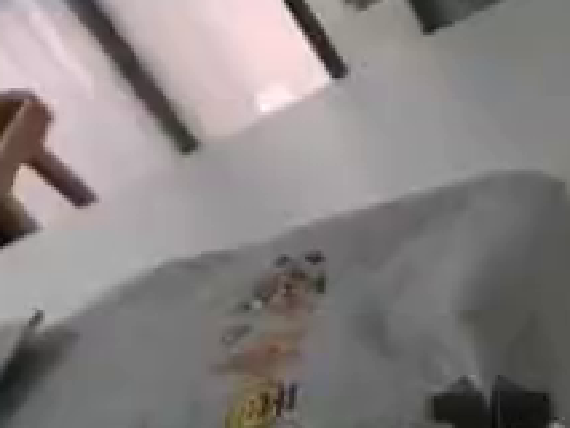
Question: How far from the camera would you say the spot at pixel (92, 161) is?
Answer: 216.3 cm

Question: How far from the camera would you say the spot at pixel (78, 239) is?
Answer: 60.6 cm

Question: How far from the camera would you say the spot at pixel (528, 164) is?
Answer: 33.4 cm

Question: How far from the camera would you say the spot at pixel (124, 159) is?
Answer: 213.3 cm

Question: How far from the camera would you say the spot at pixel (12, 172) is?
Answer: 160.5 cm

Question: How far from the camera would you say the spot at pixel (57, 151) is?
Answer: 216.8 cm

